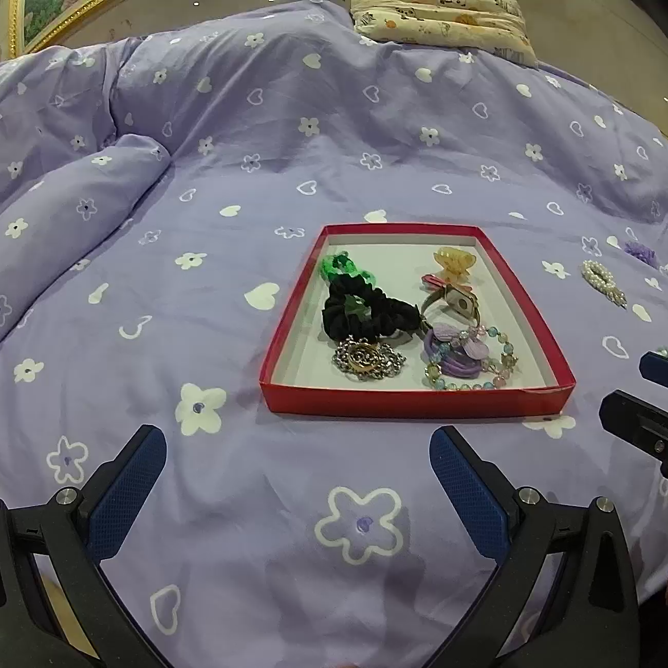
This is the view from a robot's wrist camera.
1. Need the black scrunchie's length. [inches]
3.0 in.
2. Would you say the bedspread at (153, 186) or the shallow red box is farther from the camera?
The bedspread.
